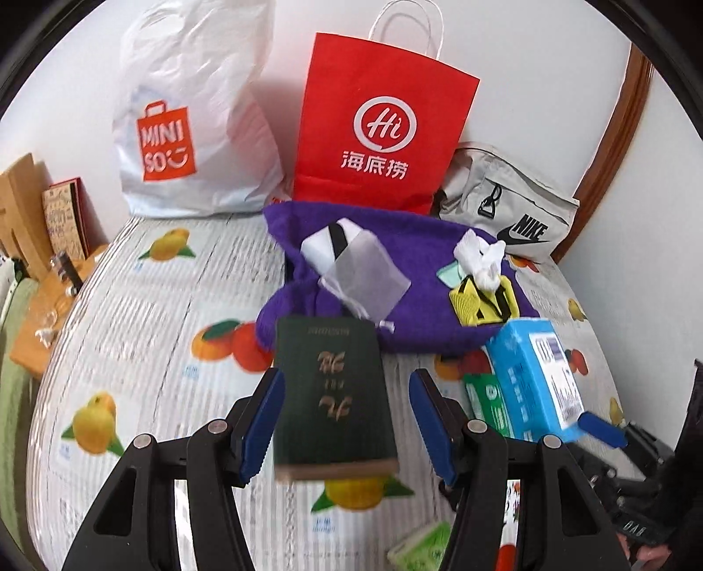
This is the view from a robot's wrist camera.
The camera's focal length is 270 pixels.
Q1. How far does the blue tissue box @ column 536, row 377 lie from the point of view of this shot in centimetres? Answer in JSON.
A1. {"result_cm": 21.8}

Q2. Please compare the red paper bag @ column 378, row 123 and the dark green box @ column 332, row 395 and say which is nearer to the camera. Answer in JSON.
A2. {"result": "dark green box"}

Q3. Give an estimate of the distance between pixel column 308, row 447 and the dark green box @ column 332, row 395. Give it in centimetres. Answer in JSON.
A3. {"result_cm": 3.8}

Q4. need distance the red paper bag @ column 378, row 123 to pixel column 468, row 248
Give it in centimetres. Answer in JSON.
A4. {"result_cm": 20.9}

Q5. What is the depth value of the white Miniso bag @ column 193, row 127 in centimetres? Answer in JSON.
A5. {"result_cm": 21.1}

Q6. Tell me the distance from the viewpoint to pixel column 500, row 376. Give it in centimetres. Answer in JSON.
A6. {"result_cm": 27.0}

